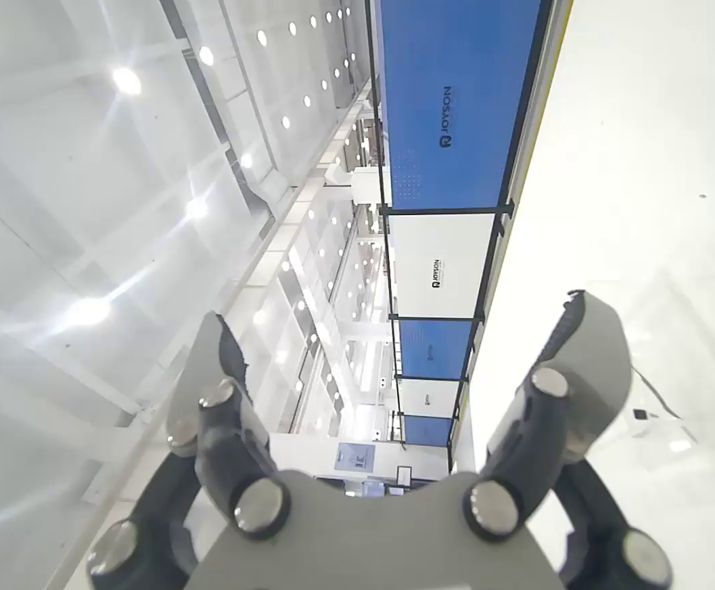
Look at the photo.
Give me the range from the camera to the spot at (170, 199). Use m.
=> I'd say 3.868 meters.
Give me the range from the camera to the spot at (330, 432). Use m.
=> I'd say 6.504 meters.
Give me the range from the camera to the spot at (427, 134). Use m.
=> I'd say 2.115 meters.
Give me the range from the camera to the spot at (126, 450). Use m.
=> I'd say 3.797 meters.
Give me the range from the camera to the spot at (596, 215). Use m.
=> I'd say 0.250 meters.
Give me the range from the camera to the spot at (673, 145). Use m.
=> I'd say 0.170 meters.
